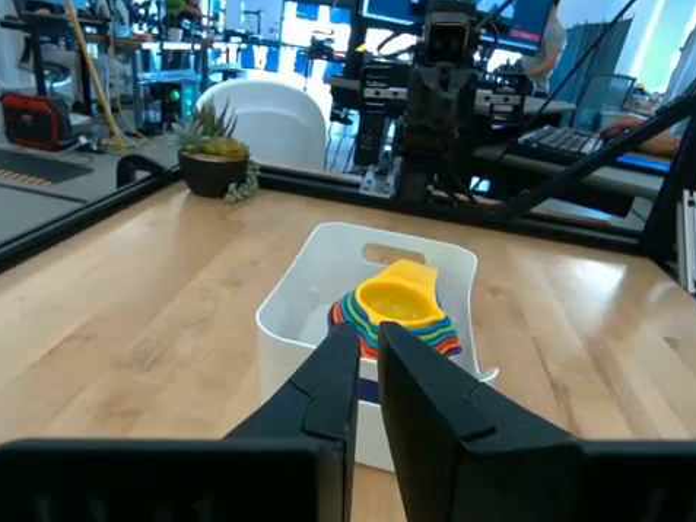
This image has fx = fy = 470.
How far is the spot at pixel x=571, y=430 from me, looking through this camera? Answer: 0.341 m
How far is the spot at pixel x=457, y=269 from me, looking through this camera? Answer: 0.410 m
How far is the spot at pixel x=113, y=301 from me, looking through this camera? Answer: 0.408 m
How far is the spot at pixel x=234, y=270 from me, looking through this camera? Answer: 0.497 m
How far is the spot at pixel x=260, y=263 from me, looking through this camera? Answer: 0.520 m
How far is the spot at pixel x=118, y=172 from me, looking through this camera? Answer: 0.708 m
